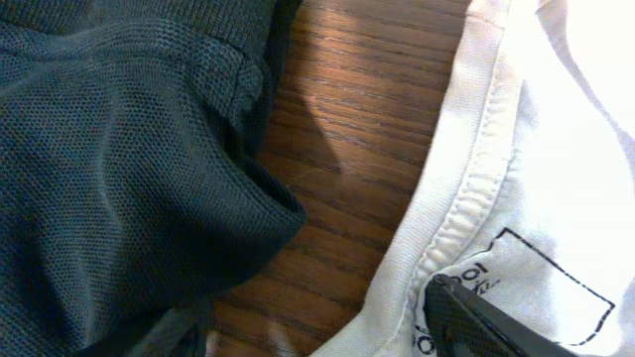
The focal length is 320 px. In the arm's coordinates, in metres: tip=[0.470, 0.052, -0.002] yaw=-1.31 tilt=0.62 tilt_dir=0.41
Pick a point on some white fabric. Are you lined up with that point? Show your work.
White fabric: at (519, 222)
Going straight down, the gripper lands at: (319, 289)
Error right in the image ≈ 0.060 m
Error up in the image ≈ 0.021 m
Image right, in the arm's axes = (cos(yaw), sin(yaw)) = (cos(-1.31), sin(-1.31)) = (0.258, -0.966)
Image up, in the arm's axes = (-sin(yaw), cos(yaw)) = (0.966, 0.258)
Move = error right × image right + error up × image up = 0.060 × (0.258, -0.966) + 0.021 × (0.966, 0.258) = (0.036, -0.053) m
Goal = tip + move = (0.470, 0.052) + (0.036, -0.053) = (0.506, -0.001) m
Distance to move = √(0.036² + (-0.053)²) = 0.064 m
Lined up (within 0.02 m)? 0.064 ≥ 0.02, so no
